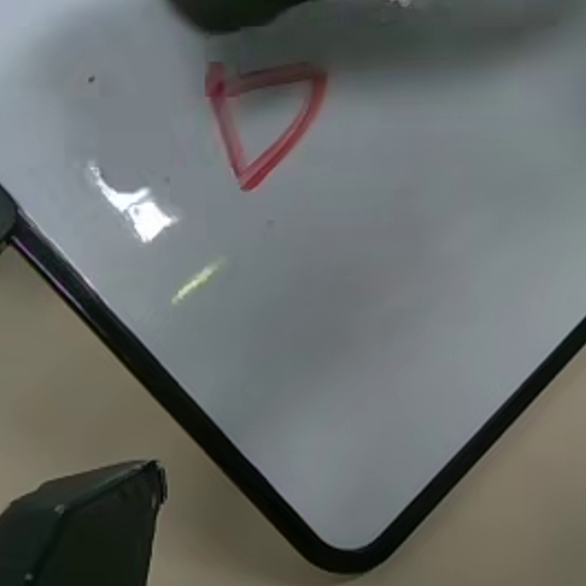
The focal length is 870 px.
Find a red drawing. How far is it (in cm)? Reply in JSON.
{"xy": [221, 89], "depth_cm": 16.6}
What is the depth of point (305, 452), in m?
0.168
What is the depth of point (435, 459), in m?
0.179
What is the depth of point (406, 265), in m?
0.178
